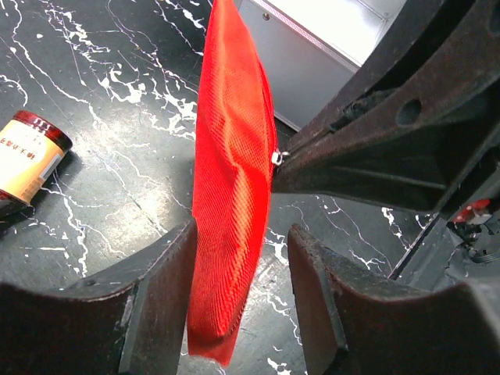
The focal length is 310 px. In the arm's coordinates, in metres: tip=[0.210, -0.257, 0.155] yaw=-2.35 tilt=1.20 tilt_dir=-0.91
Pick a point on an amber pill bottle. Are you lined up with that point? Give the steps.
Amber pill bottle: at (33, 146)
Where the gripper would land if it went straight down: (240, 228)
Error right in the picture: about -0.129 m
Error up in the picture: about 0.069 m
Picture right, in the arm's axes = (cos(yaw), sin(yaw)) = (cos(-2.35), sin(-2.35)) = (-0.703, -0.711)
Picture up, in the arm's axes = (-sin(yaw), cos(yaw)) = (0.711, -0.703)
Move = error right * picture right + error up * picture up = -0.129 * (-0.703, -0.711) + 0.069 * (0.711, -0.703) = (0.140, 0.043) m
New position = tip + move = (0.210, -0.257) + (0.140, 0.043) = (0.350, -0.214) m
Distance to move = sqrt(0.140^2 + 0.043^2) = 0.146 m
Lined up (within 0.02 m)? 0.146 >= 0.02, so no
